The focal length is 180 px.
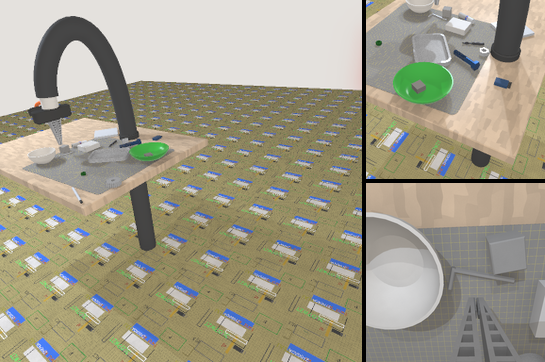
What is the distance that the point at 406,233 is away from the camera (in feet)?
0.525

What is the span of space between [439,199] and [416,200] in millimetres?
21

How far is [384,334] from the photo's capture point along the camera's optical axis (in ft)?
0.729

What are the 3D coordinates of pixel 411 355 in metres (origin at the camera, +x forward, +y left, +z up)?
(0.235, 0.057, -0.108)

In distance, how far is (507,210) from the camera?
0.519 ft

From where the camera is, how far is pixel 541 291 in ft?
0.574

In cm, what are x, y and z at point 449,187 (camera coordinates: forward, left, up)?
(15.3, 0.5, 7.3)

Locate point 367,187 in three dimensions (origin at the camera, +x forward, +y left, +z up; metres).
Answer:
(0.157, 0.076, 0.073)

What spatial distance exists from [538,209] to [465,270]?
8.6 centimetres

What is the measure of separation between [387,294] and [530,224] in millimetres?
155

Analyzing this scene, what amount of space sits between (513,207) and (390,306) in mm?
149

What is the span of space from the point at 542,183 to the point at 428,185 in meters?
0.097

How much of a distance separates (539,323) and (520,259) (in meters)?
0.078

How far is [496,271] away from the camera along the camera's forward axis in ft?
0.494

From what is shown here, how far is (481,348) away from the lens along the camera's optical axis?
224mm

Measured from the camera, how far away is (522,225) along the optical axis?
162 mm

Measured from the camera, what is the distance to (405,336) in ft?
0.727

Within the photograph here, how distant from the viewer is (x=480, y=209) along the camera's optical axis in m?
0.159
